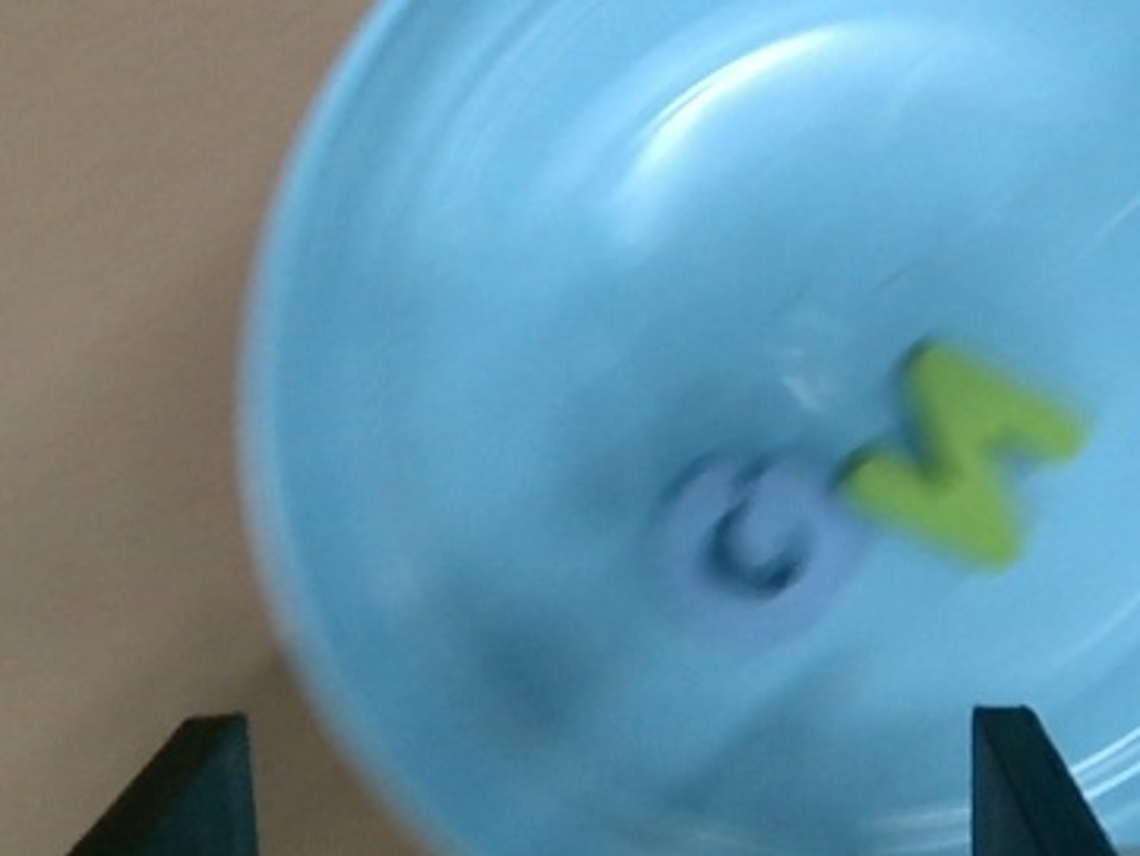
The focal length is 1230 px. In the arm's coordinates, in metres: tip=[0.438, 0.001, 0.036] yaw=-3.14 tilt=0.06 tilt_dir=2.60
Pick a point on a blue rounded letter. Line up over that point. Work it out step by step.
Blue rounded letter: pixel (756, 525)
Going straight down, the gripper lands at: (613, 622)
Gap right in the image ≈ 0.024 m
Gap up in the image ≈ 0.016 m
Image right, in the arm's axes = (cos(yaw), sin(yaw)) = (cos(-3.14), sin(-3.14)) = (-1.000, -0.002)
Image up, in the arm's axes = (-sin(yaw), cos(yaw)) = (0.002, -1.000)
Move = gap right × image right + gap up × image up = 0.024 × (-1.000, -0.002) + 0.016 × (0.002, -1.000) = (-0.024, -0.016) m
New position = tip + move = (0.438, 0.001) + (-0.024, -0.016) = (0.414, -0.015) m
Distance to move = √((-0.024)² + (-0.016)²) = 0.029 m
Lined up before moving (within 0.02 m)? 0.029 ≥ 0.02, so no
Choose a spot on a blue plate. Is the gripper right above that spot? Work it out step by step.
Blue plate: pixel (620, 61)
Going straight down, the gripper lands at: (613, 622)
Gap right in the image ≈ 0.003 m
Gap up in the image ≈ 0.090 m
Image right, in the arm's axes = (cos(yaw), sin(yaw)) = (cos(-3.14), sin(-3.14)) = (-1.000, -0.002)
Image up, in the arm's axes = (-sin(yaw), cos(yaw)) = (0.002, -1.000)
Move = gap right × image right + gap up × image up = 0.003 × (-1.000, -0.002) + 0.090 × (0.002, -1.000) = (-0.003, -0.090) m
New position = tip + move = (0.438, 0.001) + (-0.003, -0.090) = (0.435, -0.089) m
Distance to move = √((-0.003)² + (-0.090)²) = 0.090 m
Lined up (within 0.02 m)? 0.090 ≥ 0.02, so no
